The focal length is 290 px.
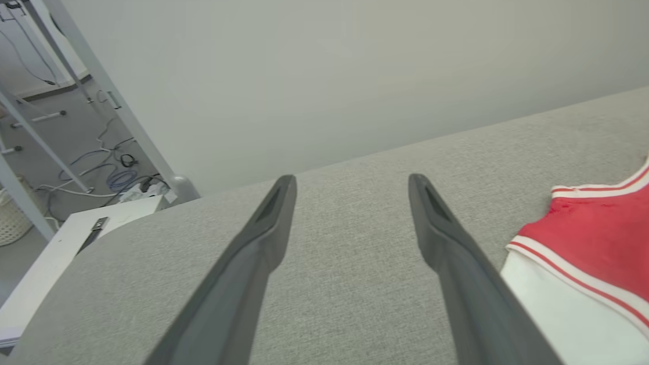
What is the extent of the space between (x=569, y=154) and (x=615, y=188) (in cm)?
6.9

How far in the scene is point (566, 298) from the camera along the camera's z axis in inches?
7.73

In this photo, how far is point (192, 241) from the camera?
1.071 ft

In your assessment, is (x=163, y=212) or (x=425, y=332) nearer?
(x=425, y=332)

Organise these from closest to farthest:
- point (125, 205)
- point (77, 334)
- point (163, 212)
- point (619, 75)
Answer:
1. point (77, 334)
2. point (163, 212)
3. point (619, 75)
4. point (125, 205)

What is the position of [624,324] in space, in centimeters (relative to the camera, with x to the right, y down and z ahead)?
(20.3, 9.8, 17.6)

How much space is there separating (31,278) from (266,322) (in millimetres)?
702

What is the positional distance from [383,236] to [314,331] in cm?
10.1

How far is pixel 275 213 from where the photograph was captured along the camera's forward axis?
0.085 metres

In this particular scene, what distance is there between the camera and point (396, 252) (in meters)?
0.255

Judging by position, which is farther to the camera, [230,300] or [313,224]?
[313,224]

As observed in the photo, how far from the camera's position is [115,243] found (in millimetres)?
366

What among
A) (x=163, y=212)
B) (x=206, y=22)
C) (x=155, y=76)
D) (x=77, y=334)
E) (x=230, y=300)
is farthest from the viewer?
(x=155, y=76)

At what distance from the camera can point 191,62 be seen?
48.6 centimetres

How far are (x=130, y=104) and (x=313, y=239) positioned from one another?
1.558 feet

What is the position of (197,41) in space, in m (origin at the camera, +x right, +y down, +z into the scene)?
(-0.212, -0.235, 0.462)

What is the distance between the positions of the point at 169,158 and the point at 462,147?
0.578 meters

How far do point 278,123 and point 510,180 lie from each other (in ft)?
1.405

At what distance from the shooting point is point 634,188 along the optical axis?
0.247 meters

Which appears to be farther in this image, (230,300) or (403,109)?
(403,109)

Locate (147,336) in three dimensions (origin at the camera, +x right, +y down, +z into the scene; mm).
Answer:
(-151, 132, 251)

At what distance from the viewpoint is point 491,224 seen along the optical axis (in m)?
0.255

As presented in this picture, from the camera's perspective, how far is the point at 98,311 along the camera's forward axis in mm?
287
